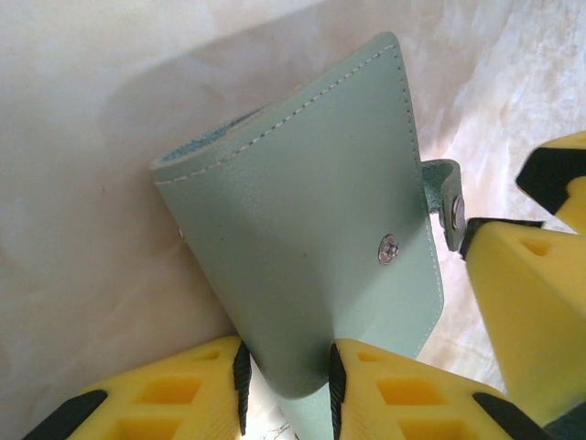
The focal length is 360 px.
Could you tell me how far apart the spot at (x=412, y=131) and the spot at (x=556, y=53) really are, in inches? Roughly is fine. -> 8 inches
What depth would a depth sensor at the camera report for the spot at (x=412, y=131), in inches? Roughly is fine. -> 4 inches
depth of the spot at (x=276, y=180)
(in inches) Roughly is fine. -> 3 inches
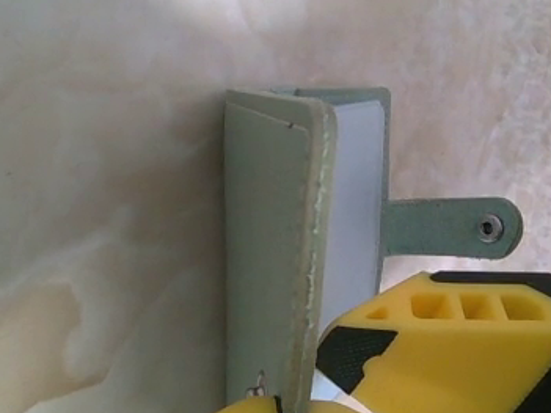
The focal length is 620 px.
Could you tell me how far apart the spot at (x=432, y=107) and the spot at (x=116, y=212) really are, in inches? Roughly is fine. -> 7 inches
What depth would a depth sensor at the camera report for the spot at (x=126, y=3), in inches? Roughly is fine. -> 5 inches
depth of the spot at (x=134, y=80)
(in inches) Roughly is fine. -> 5 inches
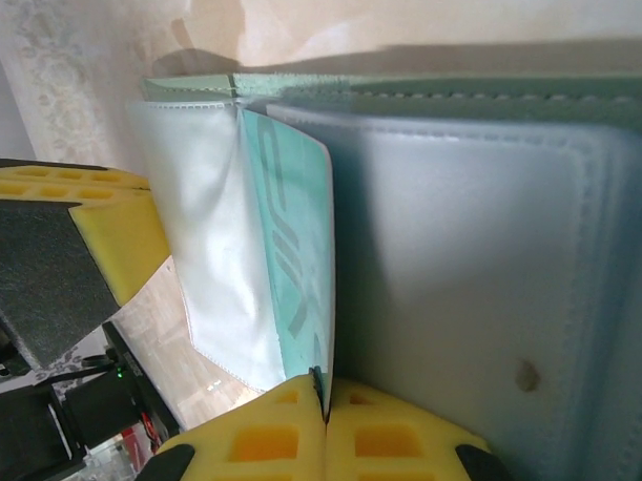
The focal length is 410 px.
Could you tell me how far apart the spot at (x=231, y=310) and the spot at (x=329, y=393) really are, in inches? Roughly is fine. -> 3 inches
What depth would a depth sensor at the camera report for the spot at (x=329, y=393), in inches? Roughly is fine. -> 3 inches
depth of the spot at (x=271, y=307)
(in inches) Roughly is fine. -> 5 inches
